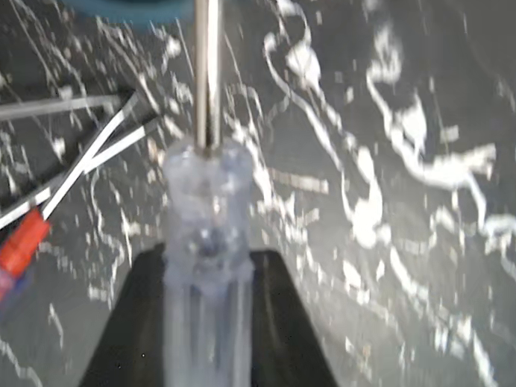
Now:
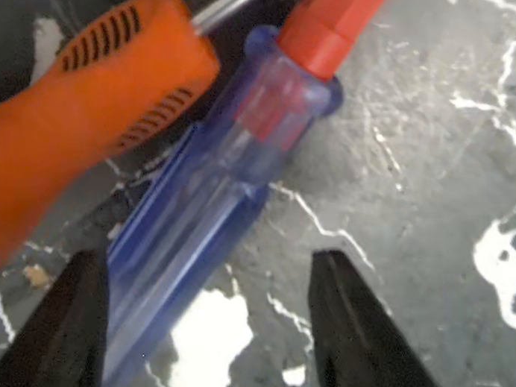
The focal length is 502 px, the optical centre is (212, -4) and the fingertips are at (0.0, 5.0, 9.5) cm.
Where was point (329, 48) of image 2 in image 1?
[16, 261]
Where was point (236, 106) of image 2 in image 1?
out of view
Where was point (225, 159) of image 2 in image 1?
out of view
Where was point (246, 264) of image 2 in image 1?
out of view
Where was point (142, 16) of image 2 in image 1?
out of view
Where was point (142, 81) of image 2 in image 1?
out of view
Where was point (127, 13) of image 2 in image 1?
out of view
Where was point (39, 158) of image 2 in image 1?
out of view
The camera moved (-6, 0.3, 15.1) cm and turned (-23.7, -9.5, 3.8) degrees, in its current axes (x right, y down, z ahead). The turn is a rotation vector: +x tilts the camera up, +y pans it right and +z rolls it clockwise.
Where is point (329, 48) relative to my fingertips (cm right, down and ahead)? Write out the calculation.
Same point in image 1: (16, 261)
Lens distortion: small
Without the rotation = (16, 261) rotated by (23.7, 9.5, -3.8) degrees = (133, 34)
Shift in x = 133 - 329 = -196 px
Pixels from centre = 133 - 212 = -79 px
Depth = (focal length * move right - pixels from centre * move ahead) / shift = (502 * (-6) - (-79) * 15.1) / (-196) = (-3012 - (-1192.9)) / (-196) = -1819.1 / (-196) = 9.3 cm
Right of the camera = (x - centre x) * depth / focal length = (329 - 212) * 9.3 / 502 = 2.2 cm
Down from the camera = (y - centre y) * depth / focal length = (48 - (-4)) * 9.3 / 502 = 1.0 cm
Offset = (right, down, depth) - fingertips = (2.2, 1.0, 9.3) - (0.0, 5.0, 9.5) = (2.2, -4.0, -0.2) cm
Between the fingers? no
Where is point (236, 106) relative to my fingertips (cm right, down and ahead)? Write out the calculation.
Same point in image 1: out of view, so can't triangulate
Depth: about 9.1 cm
Right of the camera = (x - centre x) * depth / focal length = (236 - 212) * 9.1 / 502 = 0.4 cm
Down from the camera = (y - centre y) * depth / focal length = (106 - (-4)) * 9.1 / 502 = 2.0 cm
Offset = (right, down, depth) - fingertips = (0.4, 2.0, 9.1) - (0.0, 5.0, 9.5) = (0.4, -3.0, -0.4) cm
Between the fingers? no
